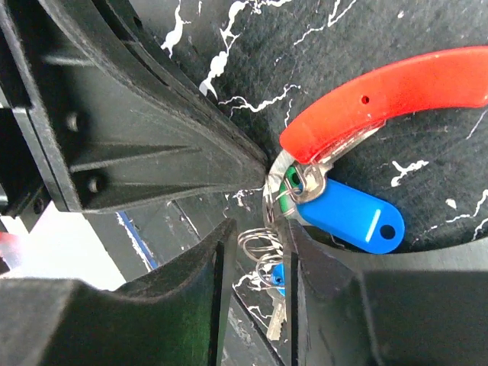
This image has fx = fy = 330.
The straight-line distance between the gripper tips and the blue key near (347,213) is 40 millimetres.
